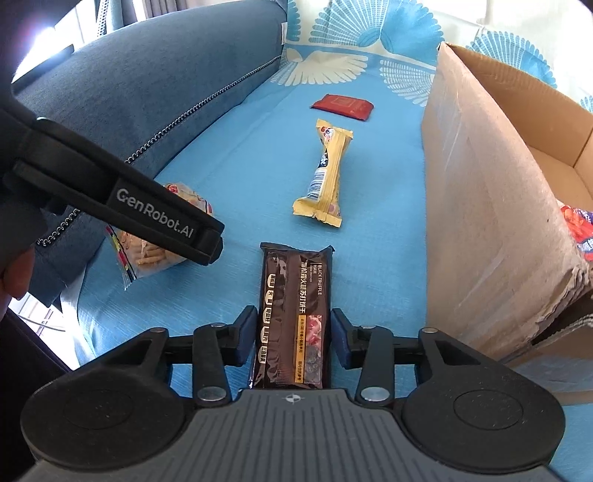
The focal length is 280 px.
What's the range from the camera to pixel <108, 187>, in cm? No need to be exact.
7 centimeters
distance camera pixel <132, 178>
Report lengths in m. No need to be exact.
0.07 meters
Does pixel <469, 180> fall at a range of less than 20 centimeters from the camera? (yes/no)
yes
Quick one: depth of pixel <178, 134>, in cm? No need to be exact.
30 centimeters
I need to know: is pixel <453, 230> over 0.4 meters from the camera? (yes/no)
no
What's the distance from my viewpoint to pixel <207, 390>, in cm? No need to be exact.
6 centimeters
